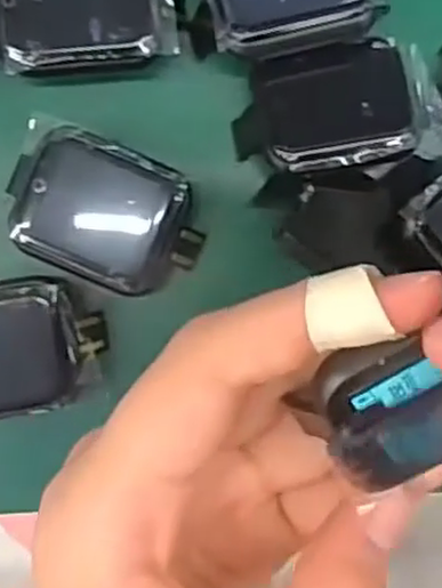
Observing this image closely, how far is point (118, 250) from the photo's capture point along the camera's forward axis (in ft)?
0.690

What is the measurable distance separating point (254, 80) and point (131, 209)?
50mm

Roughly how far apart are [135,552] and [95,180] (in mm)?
104

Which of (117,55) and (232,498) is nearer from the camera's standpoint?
(232,498)

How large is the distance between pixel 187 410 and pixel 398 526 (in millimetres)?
55

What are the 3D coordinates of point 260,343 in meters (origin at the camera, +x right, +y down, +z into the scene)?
(0.007, 0.009, 0.137)

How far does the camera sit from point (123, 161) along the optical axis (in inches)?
8.28

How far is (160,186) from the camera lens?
8.32 inches

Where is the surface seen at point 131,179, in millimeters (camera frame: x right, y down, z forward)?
(-23, -30, 210)

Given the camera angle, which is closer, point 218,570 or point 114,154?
point 218,570

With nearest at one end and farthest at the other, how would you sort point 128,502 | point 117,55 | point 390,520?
point 128,502
point 390,520
point 117,55

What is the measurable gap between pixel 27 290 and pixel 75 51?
63 mm

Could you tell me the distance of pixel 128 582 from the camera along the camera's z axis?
0.459ft

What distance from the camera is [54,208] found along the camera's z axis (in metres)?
0.210

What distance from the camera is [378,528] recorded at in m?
0.156

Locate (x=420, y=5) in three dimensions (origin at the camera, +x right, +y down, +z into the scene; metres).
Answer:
(0.058, -0.084, 0.223)

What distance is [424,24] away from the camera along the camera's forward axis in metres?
0.223

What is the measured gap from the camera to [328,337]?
0.133m

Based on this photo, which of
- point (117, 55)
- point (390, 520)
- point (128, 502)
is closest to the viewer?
point (128, 502)

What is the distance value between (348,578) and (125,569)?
0.042m

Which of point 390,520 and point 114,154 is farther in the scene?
point 114,154

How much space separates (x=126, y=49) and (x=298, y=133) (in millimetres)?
50

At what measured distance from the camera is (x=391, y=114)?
20.4 cm
